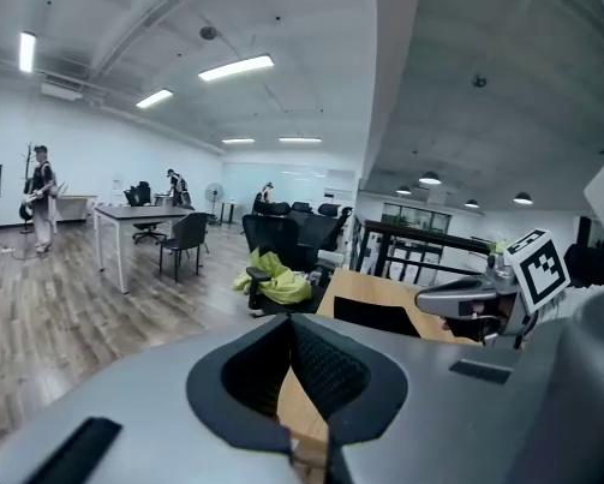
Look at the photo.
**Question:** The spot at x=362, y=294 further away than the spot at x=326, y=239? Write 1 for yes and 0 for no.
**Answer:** 0

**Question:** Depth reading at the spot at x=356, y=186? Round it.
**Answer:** 5.4 meters from the camera.

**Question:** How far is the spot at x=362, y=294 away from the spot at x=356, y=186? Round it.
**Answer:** It comes to 5.3 meters.

